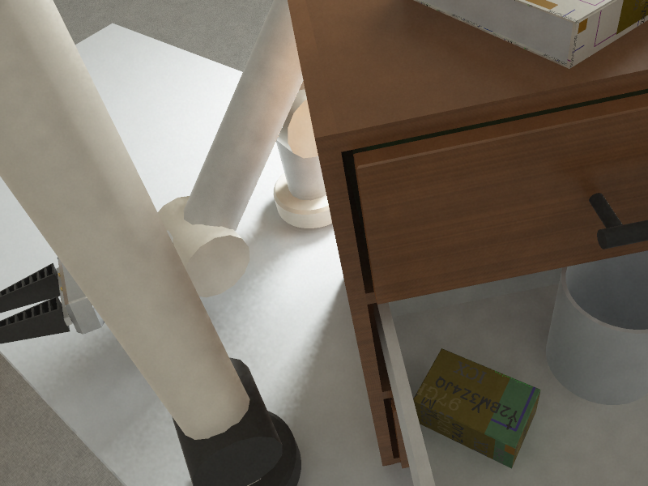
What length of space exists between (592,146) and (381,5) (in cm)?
16.0

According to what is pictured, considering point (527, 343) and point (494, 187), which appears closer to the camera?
point (494, 187)

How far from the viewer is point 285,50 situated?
648 mm

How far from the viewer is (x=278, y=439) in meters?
0.52

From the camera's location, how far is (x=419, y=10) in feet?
1.23

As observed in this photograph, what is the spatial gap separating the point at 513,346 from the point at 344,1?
30.1 centimetres

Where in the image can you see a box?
[476,407]

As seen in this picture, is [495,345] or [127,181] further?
[495,345]

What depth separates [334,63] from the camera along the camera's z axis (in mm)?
349

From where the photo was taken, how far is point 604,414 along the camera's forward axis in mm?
453

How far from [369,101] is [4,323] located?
49.8 centimetres

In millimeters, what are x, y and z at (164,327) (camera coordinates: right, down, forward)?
(-102, 54, 388)

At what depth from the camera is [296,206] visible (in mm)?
820

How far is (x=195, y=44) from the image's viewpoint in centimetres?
272.9

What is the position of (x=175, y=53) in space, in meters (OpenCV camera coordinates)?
(-0.301, -0.385, 1.234)

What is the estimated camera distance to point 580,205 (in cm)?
34.8

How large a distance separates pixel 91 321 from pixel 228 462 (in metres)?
0.23

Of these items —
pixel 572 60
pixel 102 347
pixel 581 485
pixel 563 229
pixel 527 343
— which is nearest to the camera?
pixel 572 60
